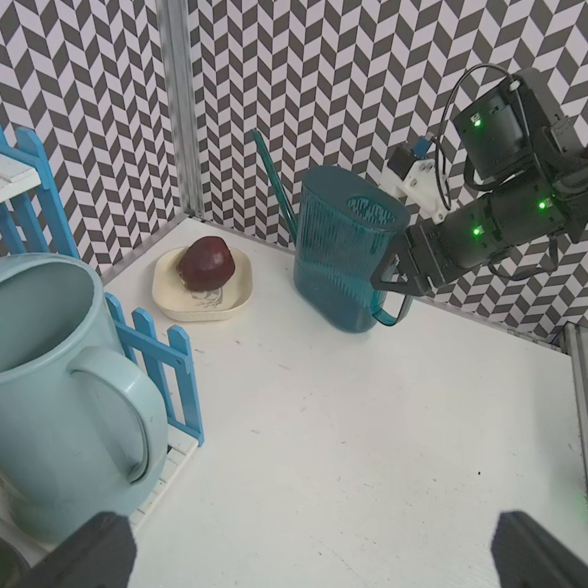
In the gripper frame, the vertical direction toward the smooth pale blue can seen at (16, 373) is down.
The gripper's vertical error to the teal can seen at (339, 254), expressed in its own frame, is 11 centimeters down.
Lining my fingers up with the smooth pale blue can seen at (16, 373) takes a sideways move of 14 centimeters left.
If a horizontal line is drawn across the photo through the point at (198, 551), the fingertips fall above it.
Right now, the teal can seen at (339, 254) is 43 centimeters from the gripper tips.
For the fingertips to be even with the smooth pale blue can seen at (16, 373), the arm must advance 11 centimeters.
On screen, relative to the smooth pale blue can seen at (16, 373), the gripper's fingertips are lower.
